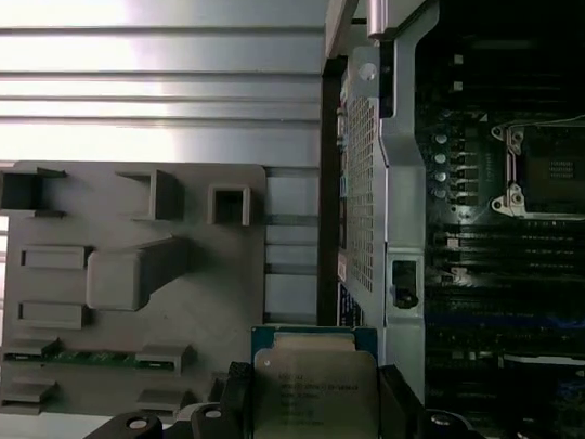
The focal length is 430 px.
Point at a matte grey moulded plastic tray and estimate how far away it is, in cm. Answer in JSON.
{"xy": [135, 287], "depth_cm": 20.9}
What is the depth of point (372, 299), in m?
0.203
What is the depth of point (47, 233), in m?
0.355
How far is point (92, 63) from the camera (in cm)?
36.7
